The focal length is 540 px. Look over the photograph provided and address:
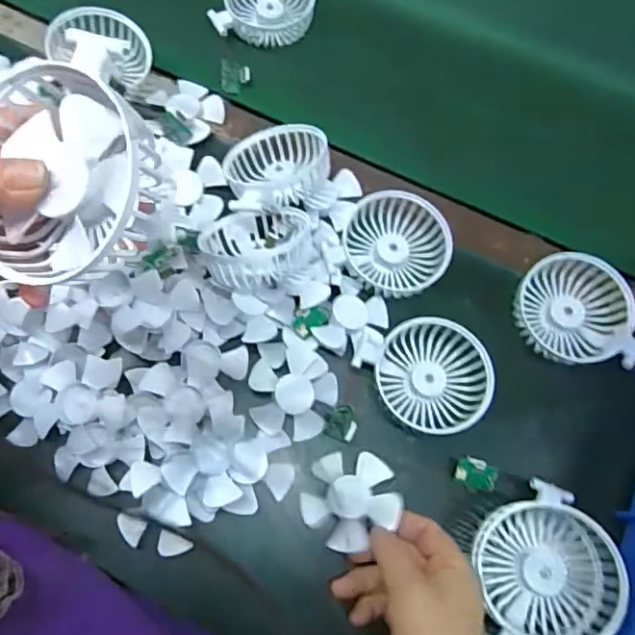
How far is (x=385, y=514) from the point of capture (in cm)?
38.7

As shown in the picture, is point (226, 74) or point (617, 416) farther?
point (226, 74)

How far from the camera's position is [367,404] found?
435 millimetres

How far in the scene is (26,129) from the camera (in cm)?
23.9

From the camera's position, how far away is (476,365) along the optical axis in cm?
44.4

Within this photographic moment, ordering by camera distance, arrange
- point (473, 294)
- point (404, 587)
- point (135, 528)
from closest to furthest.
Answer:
point (404, 587)
point (135, 528)
point (473, 294)

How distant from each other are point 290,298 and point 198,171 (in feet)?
0.48

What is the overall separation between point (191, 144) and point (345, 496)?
33.2cm

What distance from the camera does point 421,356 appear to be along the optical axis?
1.473 feet

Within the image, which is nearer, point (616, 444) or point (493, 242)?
point (616, 444)

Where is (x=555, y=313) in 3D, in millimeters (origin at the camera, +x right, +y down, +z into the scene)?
(198, -3, 462)

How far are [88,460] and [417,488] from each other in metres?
0.25

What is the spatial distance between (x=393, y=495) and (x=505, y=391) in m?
0.13

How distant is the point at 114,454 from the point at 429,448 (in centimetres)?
24.2

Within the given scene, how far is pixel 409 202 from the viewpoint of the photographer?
1.574ft

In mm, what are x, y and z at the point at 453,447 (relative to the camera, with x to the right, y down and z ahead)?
(106, 102, 426)

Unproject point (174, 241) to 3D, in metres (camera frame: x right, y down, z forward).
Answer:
(-0.116, -0.062, 0.436)

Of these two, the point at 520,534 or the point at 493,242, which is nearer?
the point at 520,534

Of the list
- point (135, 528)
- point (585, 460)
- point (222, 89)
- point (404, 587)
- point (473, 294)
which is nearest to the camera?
point (404, 587)

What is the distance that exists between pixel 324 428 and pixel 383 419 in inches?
1.87

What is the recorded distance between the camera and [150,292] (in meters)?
0.43

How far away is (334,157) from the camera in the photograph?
1.674 feet

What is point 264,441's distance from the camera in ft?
1.36
